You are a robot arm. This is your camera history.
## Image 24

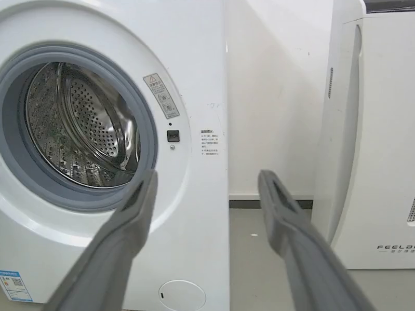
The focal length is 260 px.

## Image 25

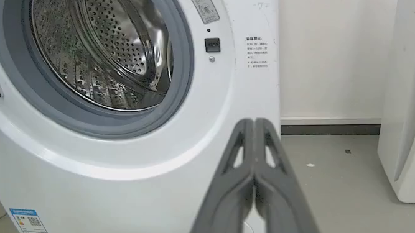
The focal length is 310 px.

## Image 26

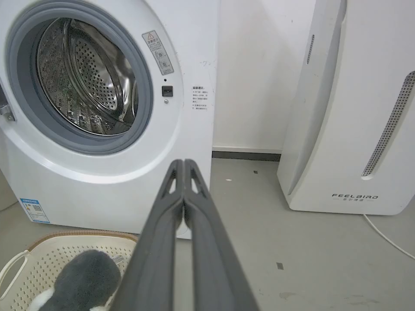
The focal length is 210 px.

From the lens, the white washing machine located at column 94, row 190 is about 56.0 centimetres away.
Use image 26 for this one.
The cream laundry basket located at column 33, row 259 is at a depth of 45.6 centimetres.
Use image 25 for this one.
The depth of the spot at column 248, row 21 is 41.2 centimetres.
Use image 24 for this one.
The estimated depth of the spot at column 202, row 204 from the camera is 49.3 centimetres.
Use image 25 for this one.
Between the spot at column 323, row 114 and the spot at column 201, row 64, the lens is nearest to the spot at column 201, row 64.
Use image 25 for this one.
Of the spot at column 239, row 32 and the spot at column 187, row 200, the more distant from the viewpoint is the spot at column 187, row 200.
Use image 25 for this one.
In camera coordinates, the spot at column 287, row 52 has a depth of 91.4 centimetres.
